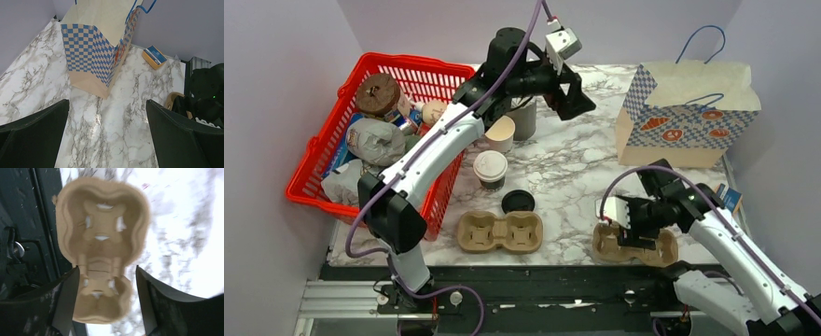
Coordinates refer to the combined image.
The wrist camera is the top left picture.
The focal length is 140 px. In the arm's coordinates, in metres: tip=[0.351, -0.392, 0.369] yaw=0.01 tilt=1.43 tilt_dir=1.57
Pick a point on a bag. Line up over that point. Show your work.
Bag: at (94, 52)
Going straight down, the gripper lands at: (100, 147)
Gap right in the picture ≈ -0.030 m
Gap up in the picture ≈ 0.209 m
Picture right, in the arm's axes = (cos(yaw), sin(yaw)) = (cos(0.01), sin(0.01)) = (1.000, 0.010)
Picture up, in the arm's axes = (-sin(yaw), cos(yaw)) = (-0.010, 1.000)
Move = gap right · picture right + gap up · picture up = -0.030 · (1.000, 0.010) + 0.209 · (-0.010, 1.000) = (-0.032, 0.209) m
New position = tip + move = (0.351, -0.392) + (-0.032, 0.209) = (0.319, -0.183) m
Distance to move = √((-0.032)² + 0.209²) = 0.211 m
Lined up to begin with (within 0.02 m)? 0.211 ≥ 0.02, so no
